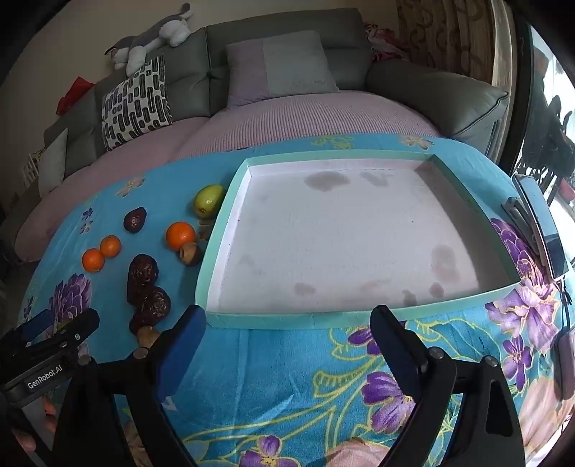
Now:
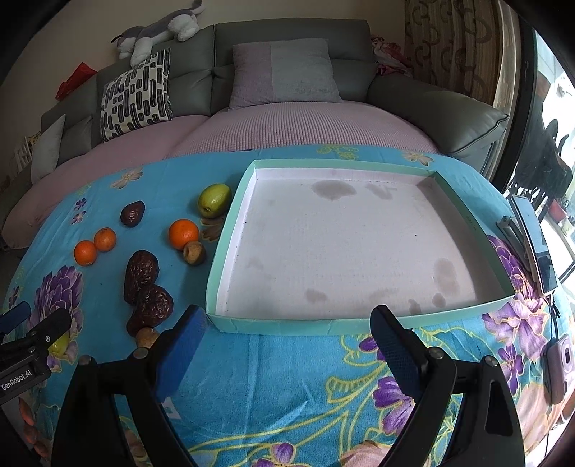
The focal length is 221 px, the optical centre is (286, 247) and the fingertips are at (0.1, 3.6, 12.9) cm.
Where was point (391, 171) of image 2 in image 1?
[387, 158]
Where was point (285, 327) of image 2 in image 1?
[272, 321]
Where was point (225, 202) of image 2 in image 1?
[219, 201]
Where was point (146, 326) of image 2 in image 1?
[145, 325]
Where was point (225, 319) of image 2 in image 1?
[213, 314]
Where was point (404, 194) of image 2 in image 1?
[400, 180]
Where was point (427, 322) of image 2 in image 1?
[423, 313]
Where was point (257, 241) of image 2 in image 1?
[249, 238]
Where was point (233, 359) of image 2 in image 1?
[224, 353]
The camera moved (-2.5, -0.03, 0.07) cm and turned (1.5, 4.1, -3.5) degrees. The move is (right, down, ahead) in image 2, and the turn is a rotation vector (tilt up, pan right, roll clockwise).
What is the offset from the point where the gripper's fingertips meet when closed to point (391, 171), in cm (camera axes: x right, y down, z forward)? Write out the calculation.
Same point in image 1: (387, 158)
Lens distortion: large, but it mostly cancels out here
Without the rotation = (387, 158) rotated by (-1.5, -4.1, 3.5) degrees = (372, 173)
Shift in x = 372 − 391 = -19 px
Pixels from centre = 372 − 286 = 86 px
Depth = (focal length × move right − pixels from centre × move ahead) / shift = (221 × (-2.5) − 86 × 0.07) / (-19) = (-552.5 − 6.02) / (-19) = -558.52 / (-19) = 29.4 cm
Right of the camera ≈ 15.9 cm
Down from the camera ≈ -11.4 cm
From the fingertips = (right, down, depth) − fingertips = (15.9, -11.4, 29.4) − (0.1, 3.6, 12.9) = (15.8, -15.0, 16.5) cm
Would the fingertips close on that exact spot? no
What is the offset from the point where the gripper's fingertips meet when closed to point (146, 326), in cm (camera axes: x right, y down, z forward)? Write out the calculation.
Same point in image 1: (145, 325)
Lens distortion: too large to triangulate
Depth ≈ 15.2 cm
Right of the camera ≈ -12.0 cm
Down from the camera ≈ 6.8 cm
From the fingertips = (right, down, depth) − fingertips = (-12.0, 6.8, 15.2) − (0.1, 3.6, 12.9) = (-12.1, 3.2, 2.3) cm
Would the fingertips close on that exact spot? no
